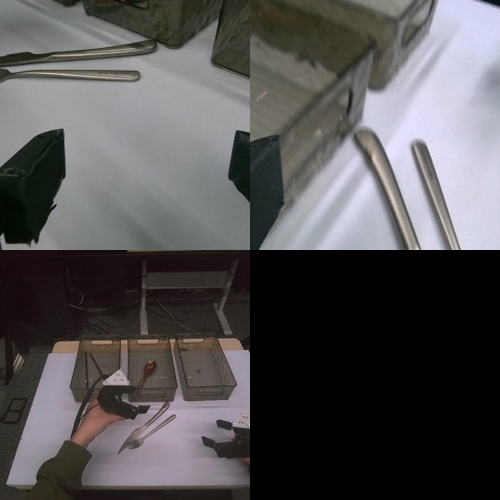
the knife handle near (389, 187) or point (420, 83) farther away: point (420, 83)
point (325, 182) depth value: 8 in
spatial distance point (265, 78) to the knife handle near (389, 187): 6 in
